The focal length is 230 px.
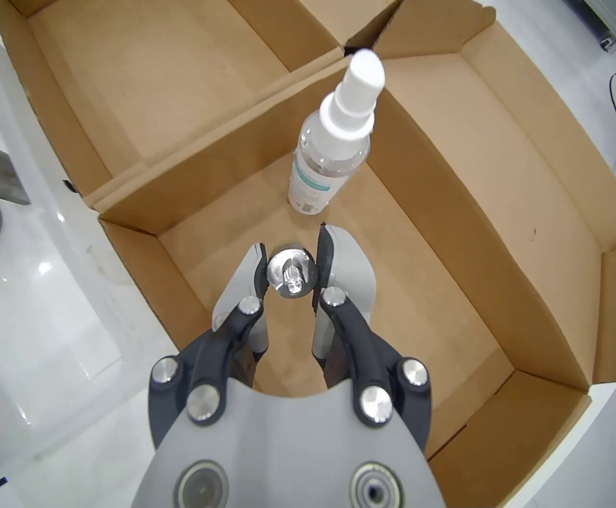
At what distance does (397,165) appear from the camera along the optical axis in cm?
19.6

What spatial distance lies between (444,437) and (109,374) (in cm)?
30.3

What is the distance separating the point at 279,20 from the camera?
0.199 m

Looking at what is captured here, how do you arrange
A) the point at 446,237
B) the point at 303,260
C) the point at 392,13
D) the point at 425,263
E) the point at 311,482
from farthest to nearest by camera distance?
the point at 425,263
the point at 446,237
the point at 392,13
the point at 303,260
the point at 311,482

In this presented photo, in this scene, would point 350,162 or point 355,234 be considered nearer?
point 350,162

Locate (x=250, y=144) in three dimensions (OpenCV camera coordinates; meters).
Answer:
(-0.037, -0.075, 0.175)

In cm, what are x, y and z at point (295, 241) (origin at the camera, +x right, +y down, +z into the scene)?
(-0.4, -0.1, 20.9)

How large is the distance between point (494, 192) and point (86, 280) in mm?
347

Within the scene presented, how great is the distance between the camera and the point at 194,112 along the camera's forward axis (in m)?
0.217

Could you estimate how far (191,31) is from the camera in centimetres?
22.9

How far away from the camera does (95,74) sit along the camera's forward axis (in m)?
0.215

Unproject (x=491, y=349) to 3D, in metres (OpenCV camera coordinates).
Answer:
(0.189, 0.105, 0.210)

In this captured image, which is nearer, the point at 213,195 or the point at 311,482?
the point at 311,482

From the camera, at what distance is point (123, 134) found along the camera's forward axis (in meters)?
0.209

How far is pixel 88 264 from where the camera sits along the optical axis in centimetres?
19.5

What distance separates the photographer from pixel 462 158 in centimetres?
16.7

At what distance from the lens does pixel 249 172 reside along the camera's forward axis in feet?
0.682

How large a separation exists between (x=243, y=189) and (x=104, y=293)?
0.493 feet

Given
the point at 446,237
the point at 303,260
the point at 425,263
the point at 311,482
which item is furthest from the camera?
the point at 425,263

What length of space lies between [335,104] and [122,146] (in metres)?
0.213

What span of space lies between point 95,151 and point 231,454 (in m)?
0.266

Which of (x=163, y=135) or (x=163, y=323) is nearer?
(x=163, y=323)

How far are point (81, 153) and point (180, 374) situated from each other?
205mm
